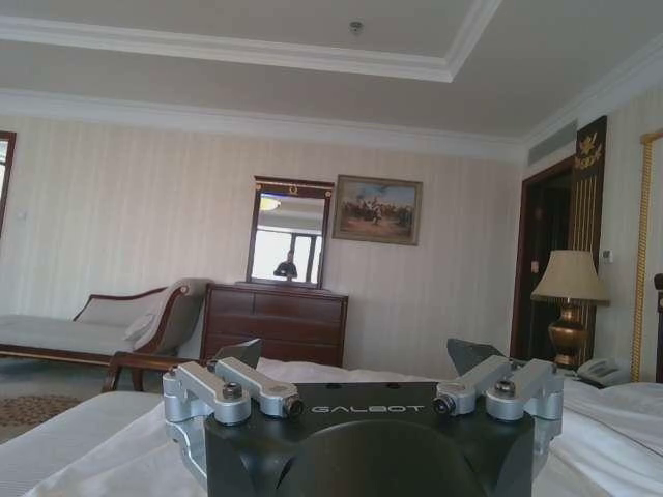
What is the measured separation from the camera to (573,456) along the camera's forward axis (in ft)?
3.43

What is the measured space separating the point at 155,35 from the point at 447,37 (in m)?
1.97

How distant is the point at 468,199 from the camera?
3797mm

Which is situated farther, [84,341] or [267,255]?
[267,255]

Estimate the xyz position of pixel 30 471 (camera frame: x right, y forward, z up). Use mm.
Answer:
(-767, 1029, -551)

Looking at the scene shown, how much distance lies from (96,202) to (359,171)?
95.97 inches

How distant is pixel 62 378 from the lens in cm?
312.1

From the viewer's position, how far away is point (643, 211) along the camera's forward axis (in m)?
2.25

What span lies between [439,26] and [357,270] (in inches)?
80.34

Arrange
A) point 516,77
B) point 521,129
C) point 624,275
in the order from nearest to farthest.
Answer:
point 624,275 < point 516,77 < point 521,129

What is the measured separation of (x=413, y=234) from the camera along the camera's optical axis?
376.7 cm

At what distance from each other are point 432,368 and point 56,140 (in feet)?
13.26

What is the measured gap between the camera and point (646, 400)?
159.6 centimetres

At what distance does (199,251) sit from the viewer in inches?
146.75

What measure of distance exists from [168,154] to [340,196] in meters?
1.64

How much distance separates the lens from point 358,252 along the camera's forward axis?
12.312 ft

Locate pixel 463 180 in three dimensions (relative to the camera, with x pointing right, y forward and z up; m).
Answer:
(1.216, 3.808, 0.687)

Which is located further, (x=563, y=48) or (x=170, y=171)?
(x=170, y=171)

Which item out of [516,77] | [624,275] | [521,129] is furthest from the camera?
[521,129]

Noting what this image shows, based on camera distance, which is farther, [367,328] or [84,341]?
[367,328]

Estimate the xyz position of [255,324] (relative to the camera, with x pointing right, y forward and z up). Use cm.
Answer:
(-61.9, 325.3, -56.1)

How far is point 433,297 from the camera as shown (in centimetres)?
373.4

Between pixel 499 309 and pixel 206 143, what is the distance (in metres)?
3.11
